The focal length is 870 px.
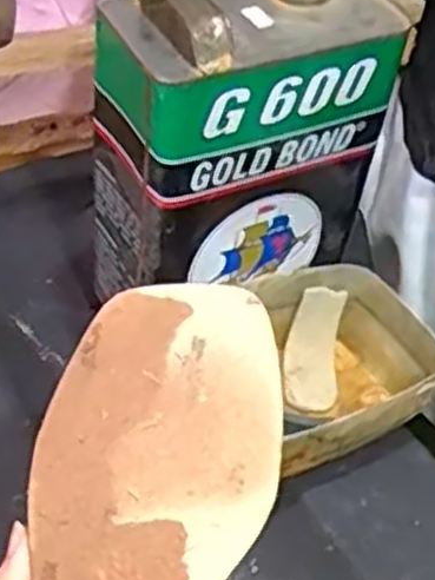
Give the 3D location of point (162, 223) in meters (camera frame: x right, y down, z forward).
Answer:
(-0.035, -0.041, 0.544)

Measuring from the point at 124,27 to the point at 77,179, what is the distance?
271 mm

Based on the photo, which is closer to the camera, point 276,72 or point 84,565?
point 84,565

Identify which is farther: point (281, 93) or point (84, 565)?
point (281, 93)

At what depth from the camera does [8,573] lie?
0.289 meters

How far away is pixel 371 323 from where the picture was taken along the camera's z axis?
2.108ft

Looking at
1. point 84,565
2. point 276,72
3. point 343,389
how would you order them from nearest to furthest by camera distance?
point 84,565 → point 276,72 → point 343,389

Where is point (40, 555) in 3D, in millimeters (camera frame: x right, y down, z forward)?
(-60, 91, 290)

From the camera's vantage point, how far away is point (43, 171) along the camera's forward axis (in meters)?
0.787

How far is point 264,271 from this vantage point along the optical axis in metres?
0.615

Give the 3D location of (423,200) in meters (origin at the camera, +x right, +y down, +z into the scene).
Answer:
(0.183, -0.078, 0.830)

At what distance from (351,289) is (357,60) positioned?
179 millimetres

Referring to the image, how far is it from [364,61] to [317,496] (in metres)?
0.267

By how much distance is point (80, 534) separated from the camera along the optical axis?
0.293 meters

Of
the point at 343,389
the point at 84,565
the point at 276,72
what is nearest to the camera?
the point at 84,565

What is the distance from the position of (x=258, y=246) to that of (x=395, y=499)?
18.7 centimetres

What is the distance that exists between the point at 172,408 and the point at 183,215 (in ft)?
0.797

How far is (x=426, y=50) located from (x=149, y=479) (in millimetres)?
613

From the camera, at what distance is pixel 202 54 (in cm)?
48.8

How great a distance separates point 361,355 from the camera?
0.647 m

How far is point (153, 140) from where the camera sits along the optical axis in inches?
19.95

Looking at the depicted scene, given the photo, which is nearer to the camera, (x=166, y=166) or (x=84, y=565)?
(x=84, y=565)

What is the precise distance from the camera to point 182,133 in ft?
1.649
